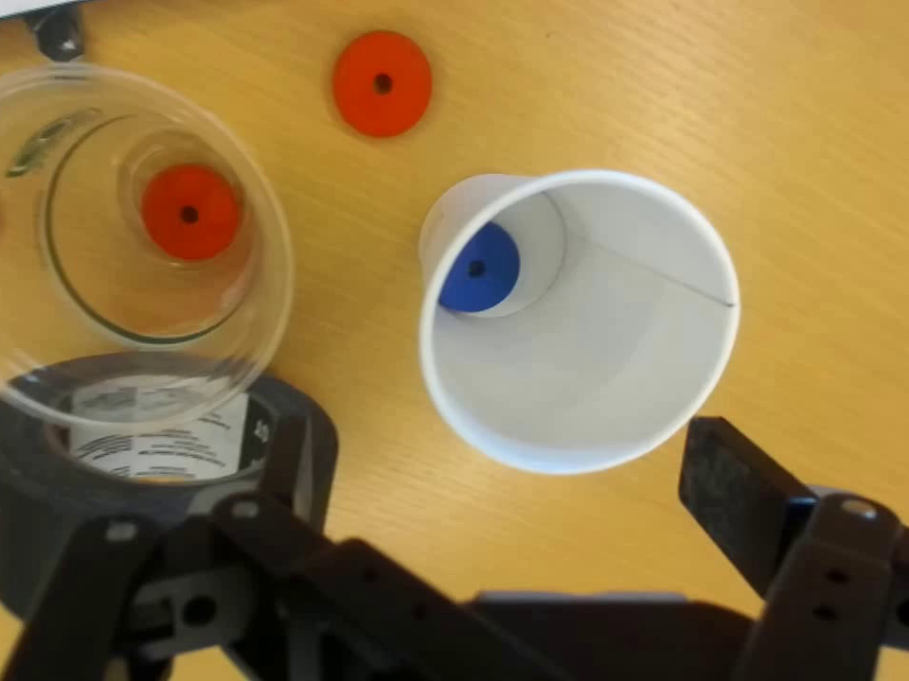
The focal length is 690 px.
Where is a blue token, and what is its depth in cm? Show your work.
Position in the image: (489, 253)
Opposite edges: (463, 312), (507, 232)
Apparent size = √((507 - 463)² + (312 - 232)²) = 91 px
True size ≈ 3.7 cm
Depth = focal length · true size / apparent size = 690 · 3.7 / 91 = 28.1 cm
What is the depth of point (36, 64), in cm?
25.4
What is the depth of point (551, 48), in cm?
26.3
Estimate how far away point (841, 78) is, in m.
0.27
